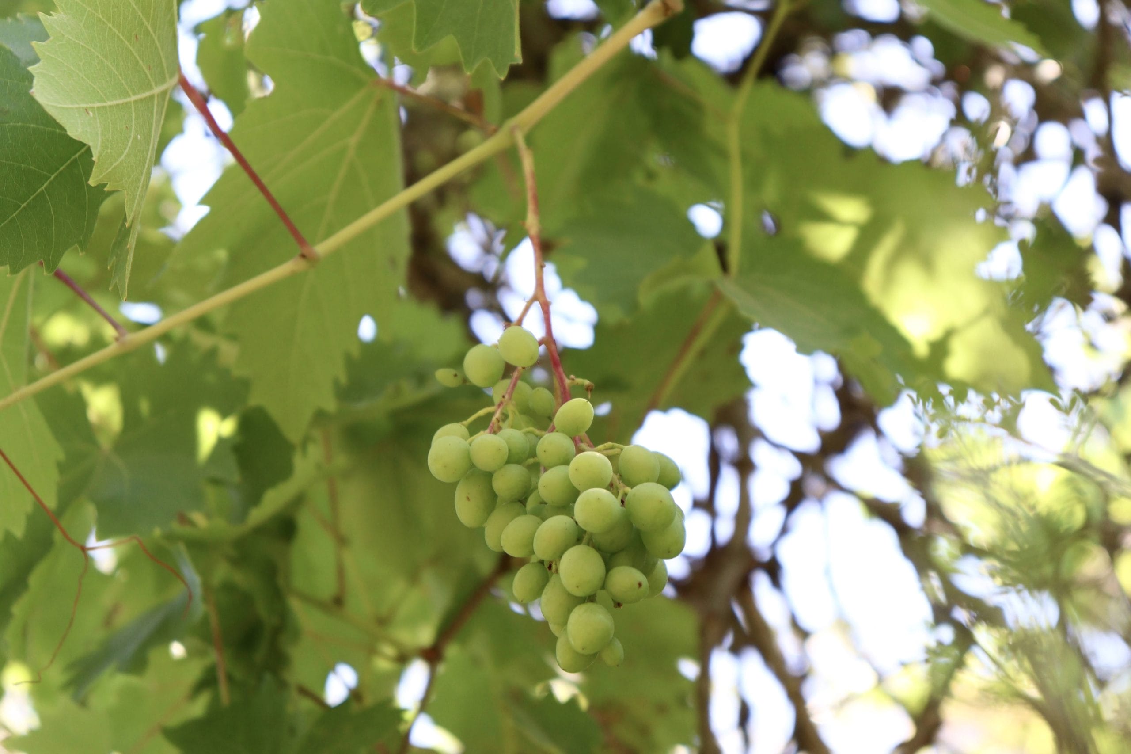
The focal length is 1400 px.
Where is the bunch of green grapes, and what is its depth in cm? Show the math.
Location: (560, 499)
Endpoints: (472, 350), (621, 659)
Size in pixels = √((621 - 472)² + (659 - 350)²) = 343 px
Physical size ≈ 10.4 cm
Distance = focal length · physical size / size in pixels = 1400 · 10.4 / 343 = 42.4 cm
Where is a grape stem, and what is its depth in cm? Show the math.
Location: (540, 265)
Endpoints: (516, 125), (559, 408)
Size in pixels = √((559 - 516)² + (408 - 125)²) = 286 px
Physical size ≈ 9.1 cm
Distance = focal length · physical size / size in pixels = 1400 · 9.1 / 286 = 44.5 cm
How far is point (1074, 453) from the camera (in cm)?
45.9
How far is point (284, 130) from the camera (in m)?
0.591
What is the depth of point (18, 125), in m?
0.462
